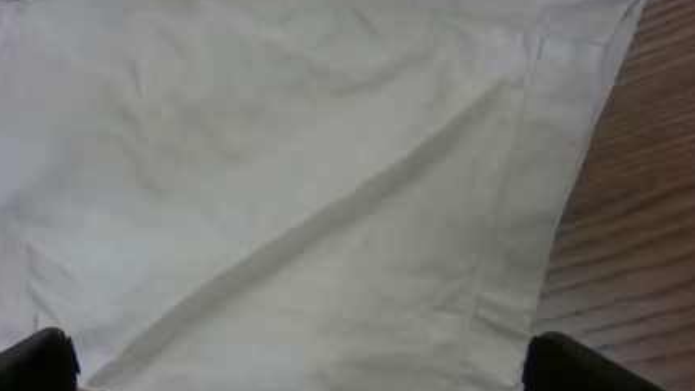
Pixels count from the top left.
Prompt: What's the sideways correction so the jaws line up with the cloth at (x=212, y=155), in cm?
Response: 5.0 centimetres left

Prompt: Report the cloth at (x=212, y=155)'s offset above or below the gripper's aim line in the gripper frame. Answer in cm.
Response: 4.6 centimetres down

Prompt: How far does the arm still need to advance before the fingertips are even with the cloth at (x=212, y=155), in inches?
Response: about 7.9 inches

